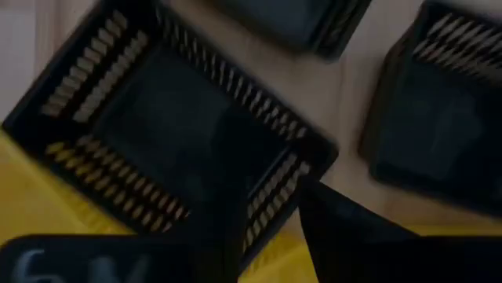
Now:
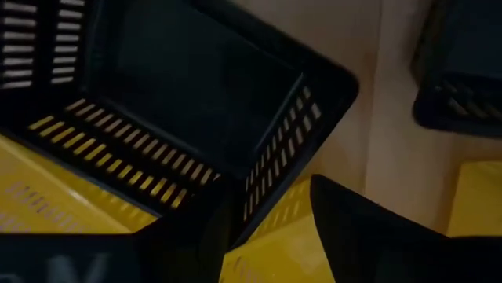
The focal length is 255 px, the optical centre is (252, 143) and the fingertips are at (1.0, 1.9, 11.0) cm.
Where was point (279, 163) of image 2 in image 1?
[272, 207]
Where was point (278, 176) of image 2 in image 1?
[273, 217]
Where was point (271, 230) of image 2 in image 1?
[269, 263]
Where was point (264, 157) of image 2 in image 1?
[258, 200]
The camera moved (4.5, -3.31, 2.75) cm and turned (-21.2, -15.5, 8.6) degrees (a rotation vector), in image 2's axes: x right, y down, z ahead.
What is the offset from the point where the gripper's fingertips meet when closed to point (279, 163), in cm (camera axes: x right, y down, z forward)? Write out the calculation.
Match in image 1: (272, 207)
Lens distortion: small
Without the rotation = (272, 207) rotated by (21.2, 15.5, -8.6) degrees = (347, 103)
Shift in x = 347 - 279 = 68 px
Pixels from centre = 347 - 252 = 95 px
Depth = (focal length · move right - pixels from centre · move ahead) / shift = (255 · 4.5 - 95 · 2.75) / 68 = (1147.5 - 261.25) / 68 = 886.25 / 68 = 13.0 cm
Right of the camera = (x - centre x) · depth / focal length = (279 - 252) · 13.0 / 255 = 1.4 cm
Down from the camera = (y - centre y) · depth / focal length = (163 - 143) · 13.0 / 255 = 1.0 cm
Offset = (right, down, depth) - fingertips = (1.4, 1.0, 13.0) - (1.0, 1.9, 11.0) = (0.4, -0.9, 2.0) cm
If I closed now, would that point be between the fingertips? no
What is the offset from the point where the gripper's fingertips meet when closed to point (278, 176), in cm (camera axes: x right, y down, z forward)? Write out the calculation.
Match in image 1: (273, 217)
Lens distortion: small
Without the rotation = (273, 217) rotated by (21.2, 15.5, -8.6) degrees = (349, 113)
Shift in x = 349 - 278 = 71 px
Pixels from centre = 349 - 252 = 97 px
Depth = (focal length · move right - pixels from centre · move ahead) / shift = (255 · 4.5 - 97 · 2.75) / 71 = (1147.5 - 266.75) / 71 = 880.75 / 71 = 12.4 cm
Right of the camera = (x - centre x) · depth / focal length = (278 - 252) · 12.4 / 255 = 1.3 cm
Down from the camera = (y - centre y) · depth / focal length = (176 - 143) · 12.4 / 255 = 1.6 cm
Offset = (right, down, depth) - fingertips = (1.3, 1.6, 12.4) - (1.0, 1.9, 11.0) = (0.3, -0.3, 1.4) cm
If I closed now, would that point be between the fingertips? maybe
